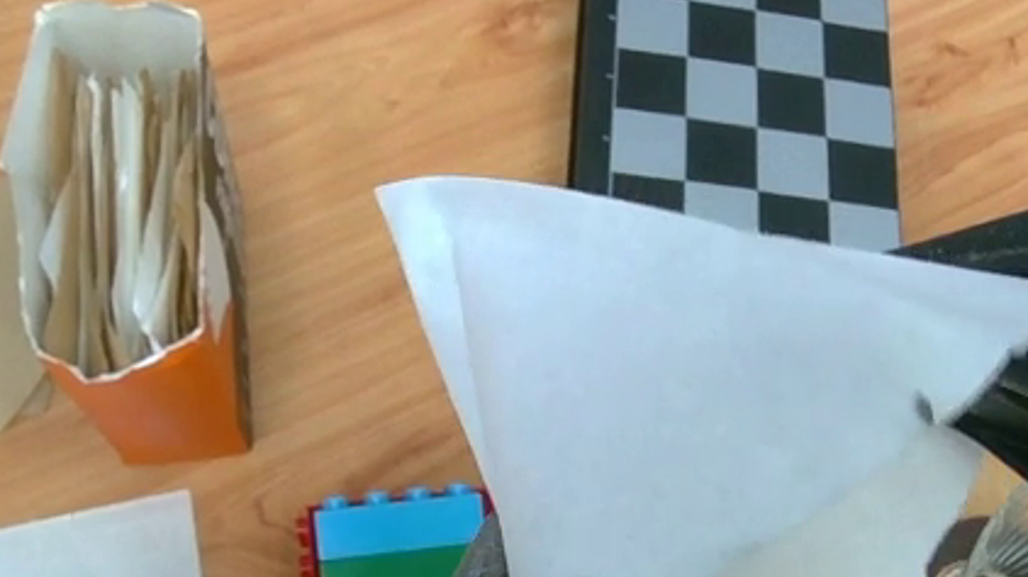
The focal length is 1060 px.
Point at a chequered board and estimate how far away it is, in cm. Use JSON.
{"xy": [736, 54], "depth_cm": 52.7}
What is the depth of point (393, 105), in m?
0.533
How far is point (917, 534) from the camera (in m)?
0.146
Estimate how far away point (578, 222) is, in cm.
12.3
